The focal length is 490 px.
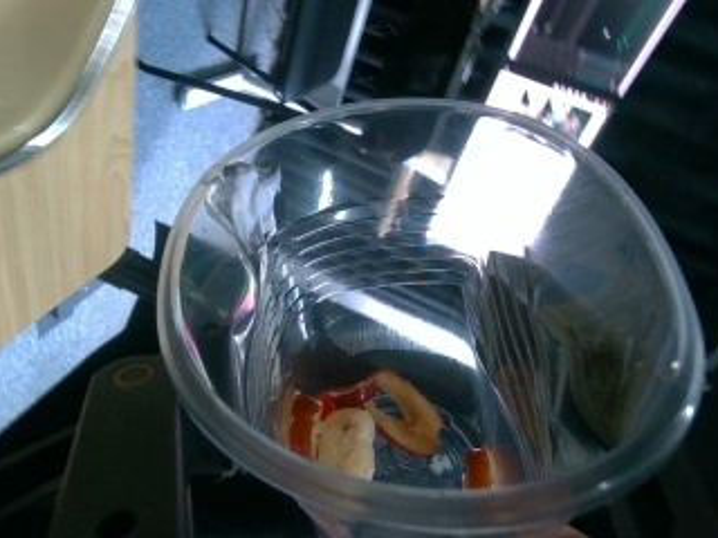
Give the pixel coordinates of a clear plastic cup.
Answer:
(436,326)

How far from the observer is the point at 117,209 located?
0.38m

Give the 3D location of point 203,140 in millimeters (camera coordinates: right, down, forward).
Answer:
(-550, -455, 1683)

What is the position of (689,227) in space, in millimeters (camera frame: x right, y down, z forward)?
(1266, -159, 1946)

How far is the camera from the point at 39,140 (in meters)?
0.11

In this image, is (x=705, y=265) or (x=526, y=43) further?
(x=705, y=265)

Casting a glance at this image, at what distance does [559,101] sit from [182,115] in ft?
3.94

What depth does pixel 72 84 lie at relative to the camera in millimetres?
118

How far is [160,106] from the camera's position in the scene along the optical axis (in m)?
1.37

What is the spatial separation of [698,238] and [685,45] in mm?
715

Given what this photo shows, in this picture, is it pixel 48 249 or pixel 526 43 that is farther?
pixel 526 43

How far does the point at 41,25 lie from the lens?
11.4 centimetres

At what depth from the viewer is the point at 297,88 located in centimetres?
114.5

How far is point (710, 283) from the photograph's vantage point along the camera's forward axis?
201.1 cm

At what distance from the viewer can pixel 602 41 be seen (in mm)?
1570

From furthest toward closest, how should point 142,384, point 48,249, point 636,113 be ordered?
point 636,113 > point 48,249 > point 142,384

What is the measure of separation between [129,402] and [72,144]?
0.30m

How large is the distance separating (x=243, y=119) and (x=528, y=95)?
3.450 ft
